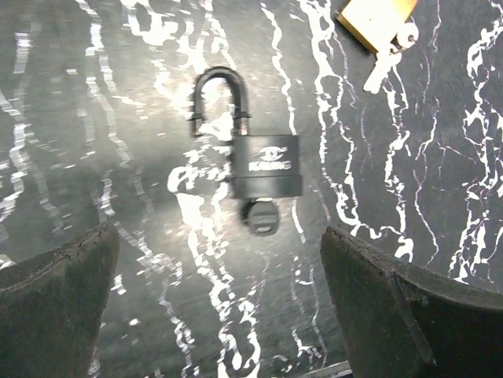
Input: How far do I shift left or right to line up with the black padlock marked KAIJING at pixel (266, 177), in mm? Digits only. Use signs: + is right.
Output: +34
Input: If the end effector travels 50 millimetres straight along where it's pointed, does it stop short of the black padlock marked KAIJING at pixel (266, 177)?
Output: Yes.
